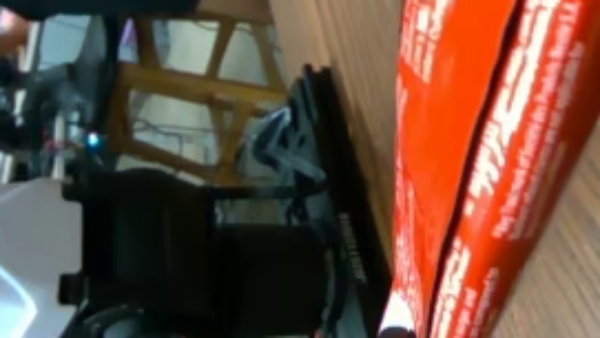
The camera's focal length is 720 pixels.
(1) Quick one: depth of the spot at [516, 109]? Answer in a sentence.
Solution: The estimated depth of the spot at [516, 109] from the camera is 6 centimeters.
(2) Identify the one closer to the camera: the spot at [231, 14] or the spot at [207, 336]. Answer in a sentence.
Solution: Depth-wise, of the spot at [231, 14] and the spot at [207, 336], the nearer is the spot at [207, 336].
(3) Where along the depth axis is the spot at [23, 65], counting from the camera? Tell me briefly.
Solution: The depth at the spot at [23, 65] is 185 centimeters.
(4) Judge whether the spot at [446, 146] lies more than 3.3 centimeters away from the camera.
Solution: Yes
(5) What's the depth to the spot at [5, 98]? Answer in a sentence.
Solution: The camera sees the spot at [5, 98] at a depth of 177 centimeters.
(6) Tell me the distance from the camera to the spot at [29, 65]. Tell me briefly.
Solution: The spot at [29, 65] sits 186 centimeters from the camera.
